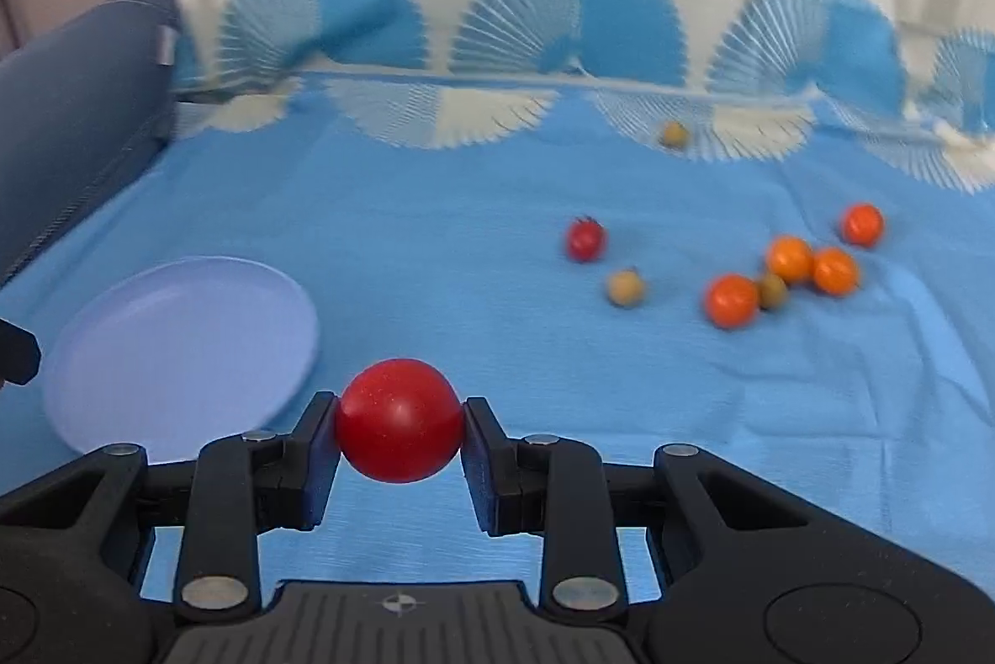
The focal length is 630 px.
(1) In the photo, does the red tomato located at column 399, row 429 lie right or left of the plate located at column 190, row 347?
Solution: right
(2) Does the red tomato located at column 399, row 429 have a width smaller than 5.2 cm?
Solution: yes
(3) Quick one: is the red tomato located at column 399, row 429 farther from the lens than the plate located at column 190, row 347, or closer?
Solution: closer
